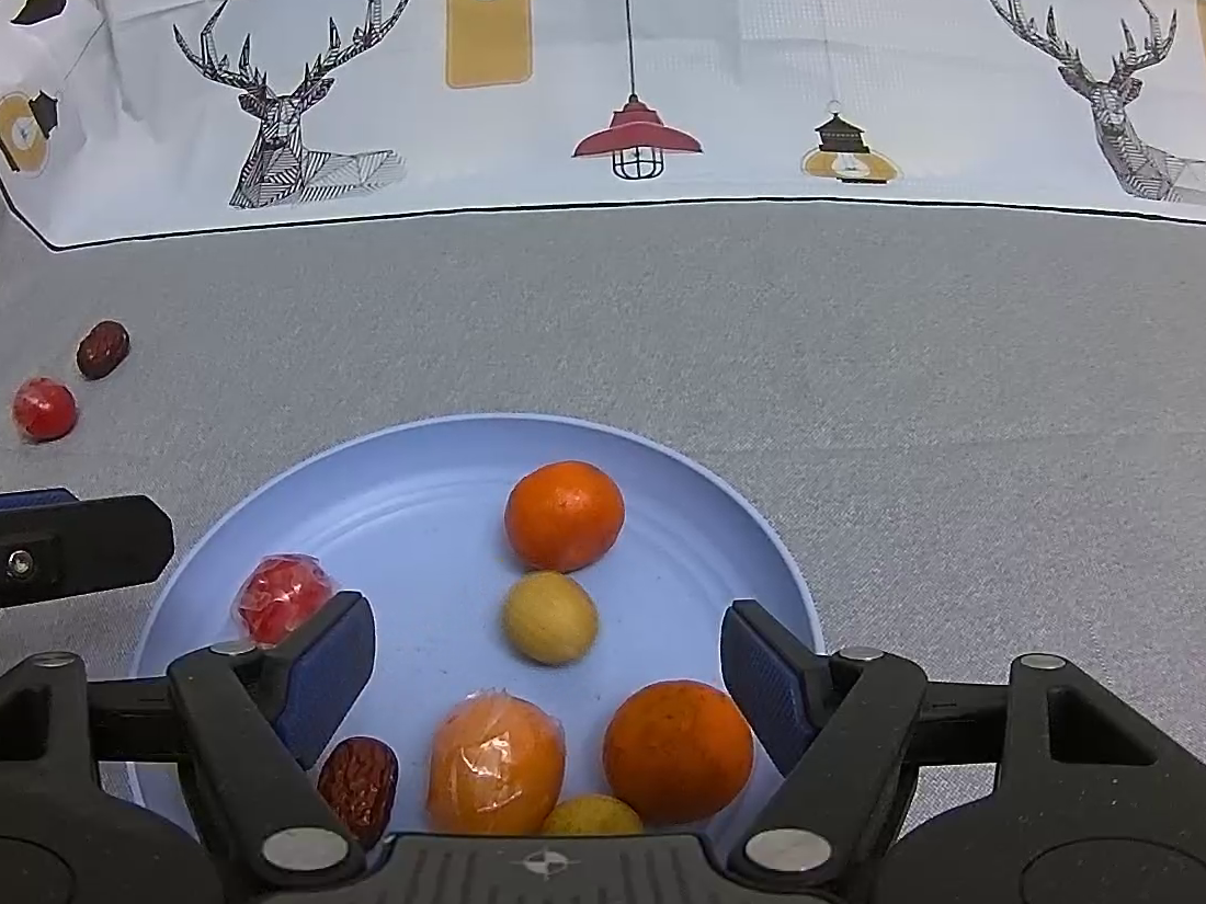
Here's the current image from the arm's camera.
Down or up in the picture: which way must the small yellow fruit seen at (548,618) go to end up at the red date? down
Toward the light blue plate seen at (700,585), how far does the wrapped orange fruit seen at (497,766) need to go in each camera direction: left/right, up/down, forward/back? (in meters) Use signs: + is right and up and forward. [+0.060, +0.031, +0.069]
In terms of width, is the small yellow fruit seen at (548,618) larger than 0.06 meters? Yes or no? no
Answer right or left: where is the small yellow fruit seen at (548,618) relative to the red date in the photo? right
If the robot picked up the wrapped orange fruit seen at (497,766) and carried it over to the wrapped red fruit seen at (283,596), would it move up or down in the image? up
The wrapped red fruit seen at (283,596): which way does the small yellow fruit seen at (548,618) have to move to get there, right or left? left
